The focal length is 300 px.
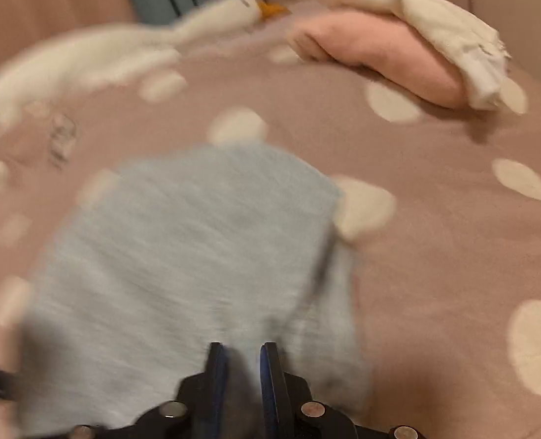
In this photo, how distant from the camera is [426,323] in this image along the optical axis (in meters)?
0.158

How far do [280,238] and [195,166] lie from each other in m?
0.079

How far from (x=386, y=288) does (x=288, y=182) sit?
9.1 centimetres

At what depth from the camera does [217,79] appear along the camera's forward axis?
38.7 cm

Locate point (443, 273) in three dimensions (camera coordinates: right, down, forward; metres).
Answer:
(0.117, 0.031, 0.178)

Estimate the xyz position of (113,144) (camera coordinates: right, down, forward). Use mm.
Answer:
(-217, -114, 380)

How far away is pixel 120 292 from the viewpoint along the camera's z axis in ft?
0.462

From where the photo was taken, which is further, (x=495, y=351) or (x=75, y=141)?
(x=75, y=141)

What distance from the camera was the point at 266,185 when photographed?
17.1 centimetres

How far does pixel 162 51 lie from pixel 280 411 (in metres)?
0.668

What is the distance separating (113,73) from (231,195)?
0.505 metres

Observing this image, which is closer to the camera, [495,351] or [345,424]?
[345,424]

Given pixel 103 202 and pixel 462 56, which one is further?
pixel 462 56

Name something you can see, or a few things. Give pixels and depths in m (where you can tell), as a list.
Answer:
- cream garment [421, 21]
- white plush goose [130, 51]: 0.548 m

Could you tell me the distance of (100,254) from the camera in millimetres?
161

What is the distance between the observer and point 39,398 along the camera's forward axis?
10.2cm

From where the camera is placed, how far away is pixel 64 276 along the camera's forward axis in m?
0.150

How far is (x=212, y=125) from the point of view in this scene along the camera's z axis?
0.349m
